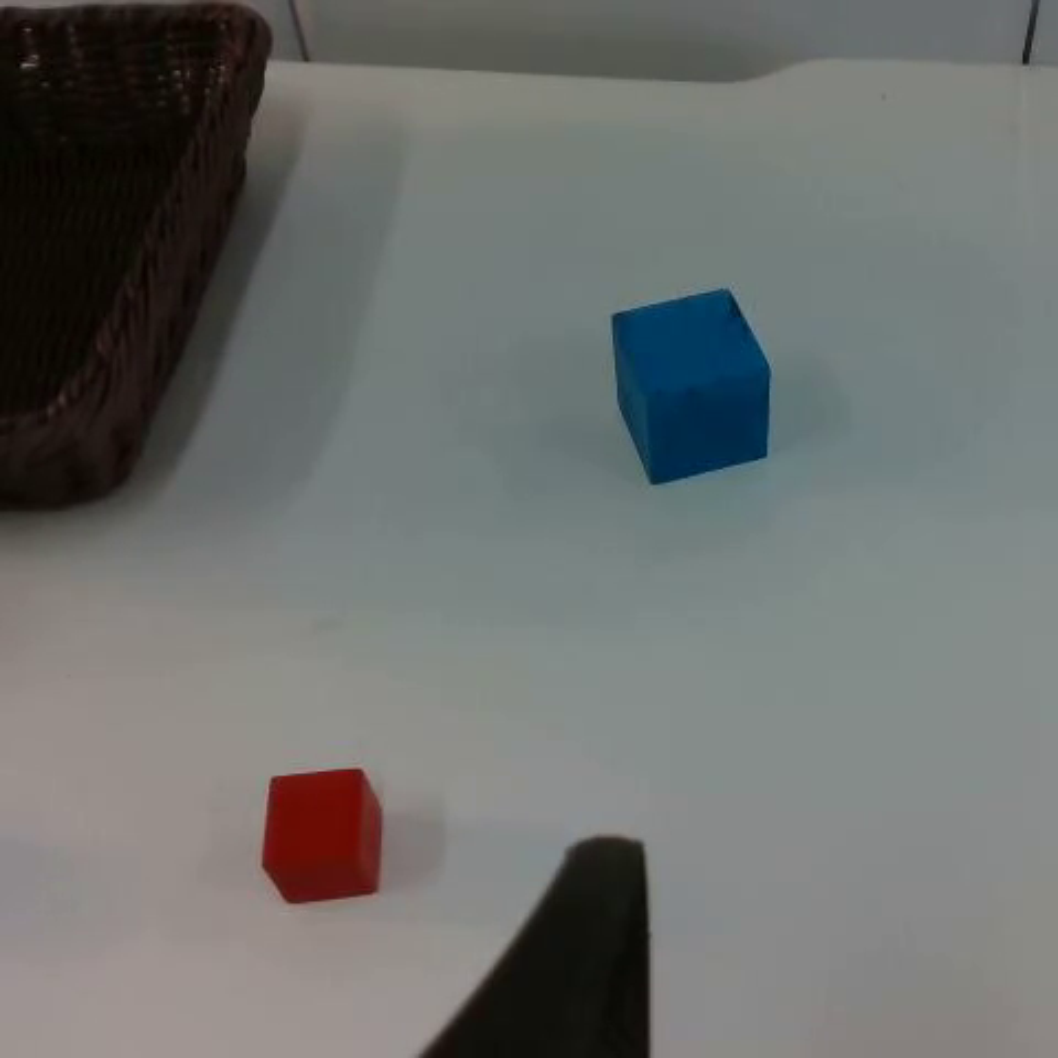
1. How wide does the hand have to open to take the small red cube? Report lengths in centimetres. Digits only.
3.6
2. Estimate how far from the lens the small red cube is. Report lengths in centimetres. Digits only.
40.0
